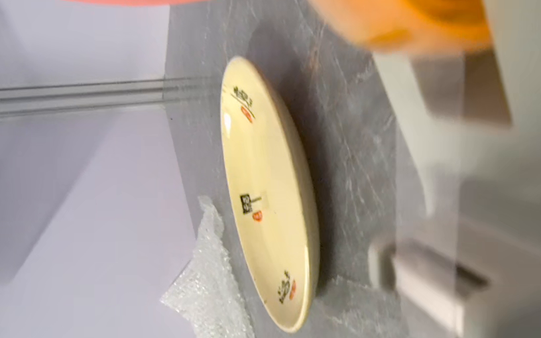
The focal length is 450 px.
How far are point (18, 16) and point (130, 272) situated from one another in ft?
1.19

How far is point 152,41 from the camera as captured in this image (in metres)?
0.73

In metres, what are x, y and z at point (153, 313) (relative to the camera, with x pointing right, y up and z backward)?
(-0.181, -0.227, -0.787)

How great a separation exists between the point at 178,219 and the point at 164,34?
27.9 cm

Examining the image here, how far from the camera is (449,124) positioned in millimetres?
77

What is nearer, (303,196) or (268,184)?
(303,196)

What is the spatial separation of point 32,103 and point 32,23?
187mm

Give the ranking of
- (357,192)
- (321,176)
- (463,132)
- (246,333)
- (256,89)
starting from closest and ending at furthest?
(463,132) < (357,192) < (321,176) < (256,89) < (246,333)

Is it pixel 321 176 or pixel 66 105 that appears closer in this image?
pixel 321 176

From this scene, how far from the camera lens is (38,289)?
0.77 metres

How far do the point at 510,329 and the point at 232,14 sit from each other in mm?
301

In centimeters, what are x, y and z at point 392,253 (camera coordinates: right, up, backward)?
(2.4, -1.6, -8.5)

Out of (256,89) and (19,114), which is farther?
(19,114)

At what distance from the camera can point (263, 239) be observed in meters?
0.32

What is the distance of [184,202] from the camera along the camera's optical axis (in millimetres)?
834

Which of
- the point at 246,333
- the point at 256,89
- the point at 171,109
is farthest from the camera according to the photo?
the point at 171,109

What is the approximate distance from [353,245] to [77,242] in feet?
2.25

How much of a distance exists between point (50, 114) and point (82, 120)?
1.67 inches

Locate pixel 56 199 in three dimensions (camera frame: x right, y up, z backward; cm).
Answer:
(-31.6, -5.2, -80.8)

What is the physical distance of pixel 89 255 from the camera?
795mm

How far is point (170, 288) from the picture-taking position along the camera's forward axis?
0.79 meters

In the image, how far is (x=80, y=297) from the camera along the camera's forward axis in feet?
2.56

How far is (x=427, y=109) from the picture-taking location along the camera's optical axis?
0.08m
